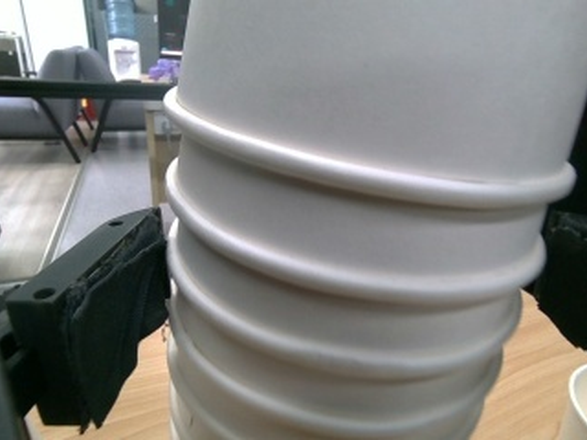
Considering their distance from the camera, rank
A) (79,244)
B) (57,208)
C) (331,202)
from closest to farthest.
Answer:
(331,202) → (79,244) → (57,208)

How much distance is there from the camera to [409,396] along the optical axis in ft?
0.199

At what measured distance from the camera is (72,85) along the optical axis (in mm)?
937

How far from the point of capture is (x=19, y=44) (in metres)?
3.998

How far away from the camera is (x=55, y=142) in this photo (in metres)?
3.258

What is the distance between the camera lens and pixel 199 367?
0.070 metres

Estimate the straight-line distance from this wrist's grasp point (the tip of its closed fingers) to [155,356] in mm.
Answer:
319

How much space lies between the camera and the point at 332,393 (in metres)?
0.060

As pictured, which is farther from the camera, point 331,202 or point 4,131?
point 4,131

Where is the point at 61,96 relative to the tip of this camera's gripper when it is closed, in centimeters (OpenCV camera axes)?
(-55.3, -29.4, 82.5)

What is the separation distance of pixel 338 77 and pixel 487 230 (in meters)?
0.028

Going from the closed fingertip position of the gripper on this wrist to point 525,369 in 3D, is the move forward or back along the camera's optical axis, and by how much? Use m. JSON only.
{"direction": "forward", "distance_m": 0.267}

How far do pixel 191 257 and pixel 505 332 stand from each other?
54mm

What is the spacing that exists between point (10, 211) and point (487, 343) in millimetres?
2567

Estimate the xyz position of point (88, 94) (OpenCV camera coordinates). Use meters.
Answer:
(-0.484, -0.298, 0.957)

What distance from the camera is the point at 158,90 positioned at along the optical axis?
1.009 metres

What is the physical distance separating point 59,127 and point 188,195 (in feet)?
10.890

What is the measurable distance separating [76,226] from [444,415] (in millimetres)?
2256

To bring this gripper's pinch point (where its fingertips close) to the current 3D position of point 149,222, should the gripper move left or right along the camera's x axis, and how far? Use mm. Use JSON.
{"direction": "left", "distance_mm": 47}

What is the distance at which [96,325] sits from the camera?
0.224 ft

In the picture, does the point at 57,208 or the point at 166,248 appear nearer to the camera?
the point at 166,248

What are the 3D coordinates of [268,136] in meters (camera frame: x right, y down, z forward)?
(-0.003, -0.011, 0.052)

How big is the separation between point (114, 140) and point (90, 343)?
394.0 centimetres

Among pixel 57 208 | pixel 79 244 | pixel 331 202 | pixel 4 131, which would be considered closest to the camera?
pixel 331 202

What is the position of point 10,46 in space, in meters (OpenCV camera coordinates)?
(-2.782, -1.705, 3.987)

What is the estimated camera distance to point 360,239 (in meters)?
0.051

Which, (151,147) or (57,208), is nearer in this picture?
(151,147)
